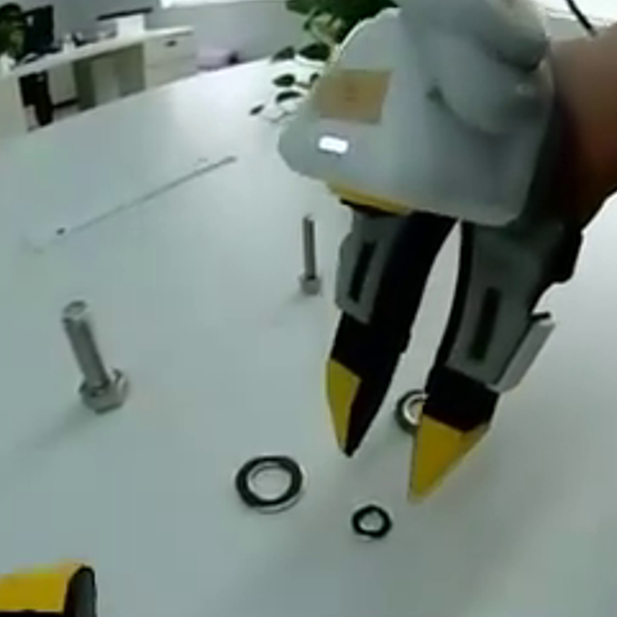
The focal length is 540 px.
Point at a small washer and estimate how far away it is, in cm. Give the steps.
Position in the image: (257, 467)
Endpoints: (236, 485), (303, 485)
Size in the image = 303 - 236 = 67 px
Actual size ≈ 3.4 cm
Distance from the camera = focal length * actual size / size in the image = 540 * 3.4 / 67 = 27.4 cm
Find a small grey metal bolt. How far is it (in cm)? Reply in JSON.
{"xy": [103, 390], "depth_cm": 29.4}
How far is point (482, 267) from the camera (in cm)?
18.3
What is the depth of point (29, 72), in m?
2.084
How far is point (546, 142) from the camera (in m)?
0.158
